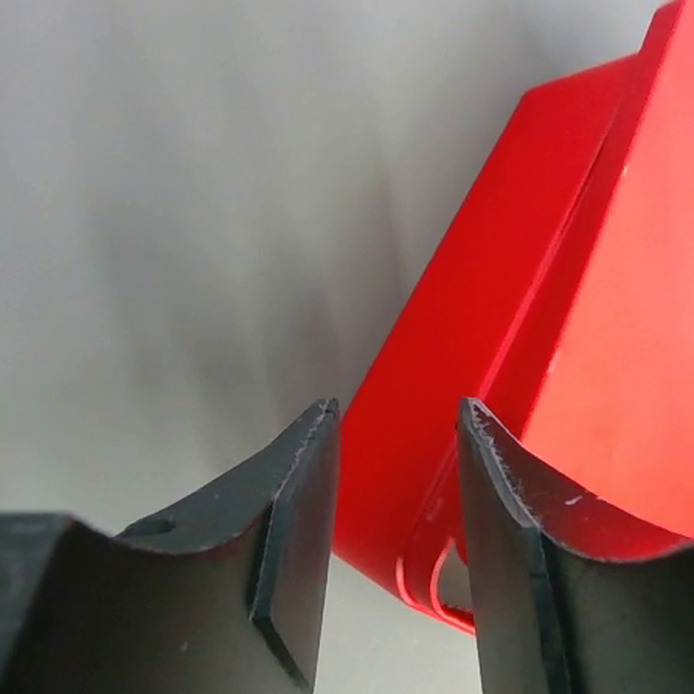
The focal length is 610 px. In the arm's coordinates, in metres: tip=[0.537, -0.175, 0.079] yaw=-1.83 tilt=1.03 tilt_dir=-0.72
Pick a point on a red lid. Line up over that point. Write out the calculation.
Red lid: at (645, 288)
Going straight down, the gripper lands at: (299, 397)
Offset right in the picture ~ 0.077 m
Offset up in the picture ~ 0.033 m
Picture right, in the arm's axes = (cos(yaw), sin(yaw)) = (cos(-1.83), sin(-1.83)) = (-0.256, -0.967)
Picture up, in the arm's axes = (-sin(yaw), cos(yaw)) = (0.967, -0.256)
Move = offset right * picture right + offset up * picture up = 0.077 * (-0.256, -0.967) + 0.033 * (0.967, -0.256) = (0.012, -0.083) m
Goal = tip + move = (0.537, -0.175) + (0.012, -0.083) = (0.549, -0.258) m
Length of the move = sqrt(0.012**2 + (-0.083)**2) = 0.084 m
Lined up already (within 0.02 m)? 0.084 >= 0.02, so no
